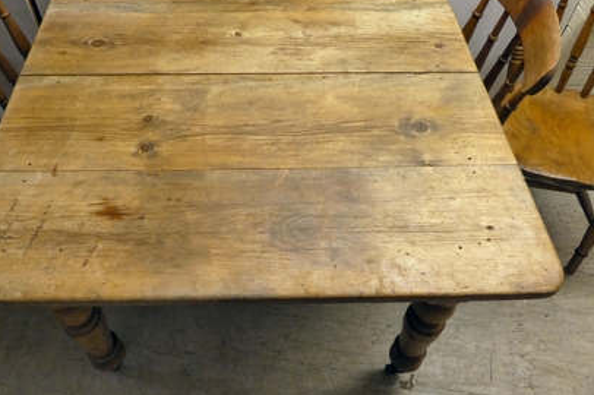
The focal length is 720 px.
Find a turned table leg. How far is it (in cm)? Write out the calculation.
Position in the image: (92, 335)
Edge pixels: (66, 307), (120, 365)
Apparent size = √((120 - 66)² + (365 - 307)²) = 79 px
True size ≈ 18.2 cm
Distance = focal length × true size / apparent size = 720 × 18.2 / 79 = 165.9 cm
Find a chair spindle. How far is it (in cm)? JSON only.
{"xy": [583, 38], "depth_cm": 194.6}
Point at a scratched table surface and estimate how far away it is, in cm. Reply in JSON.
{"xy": [247, 144], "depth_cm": 149.4}
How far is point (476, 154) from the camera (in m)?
1.473
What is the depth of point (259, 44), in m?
1.690
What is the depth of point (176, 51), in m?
1.670
